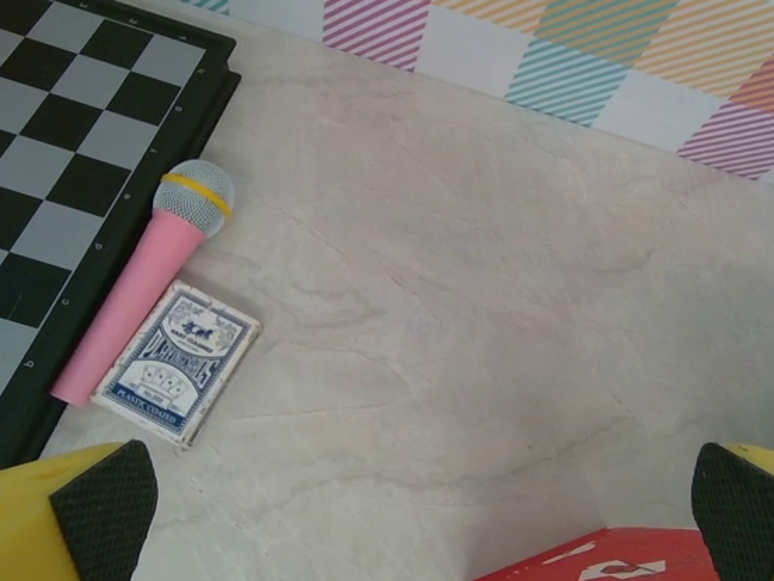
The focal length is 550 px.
Would a move to the left bring the gripper in line with the chessboard at (63, 111)?
Answer: Yep.
If the hand keeps moving straight where it points, how far until the fingertips are level with the chessboard at (63, 111)? In meters, please. Leave out the unit.
Answer: 0.326
